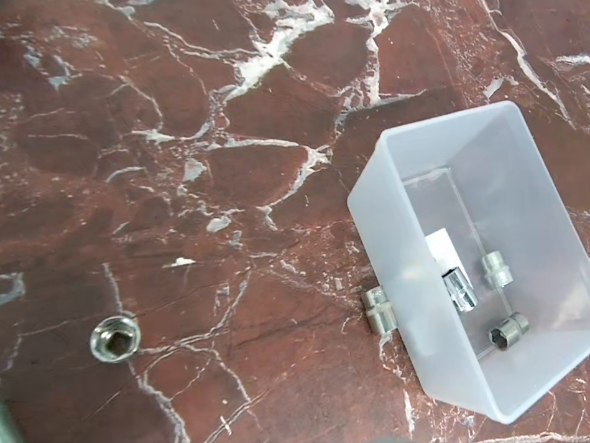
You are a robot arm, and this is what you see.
1. What's the camera depth reading for the spot at <104, 442>? Measure in mm. Digits only.
204
2. whether the spot at <23, 437> is farther from the viewer than the spot at <7, 61>
Nope.
3. How far from the camera would you say the spot at <118, 336> is? Measure in mm. Digits only.
218
4. Has the spot at <71, 311> got more than 100 millimetres of space between it and the camera?
Yep.
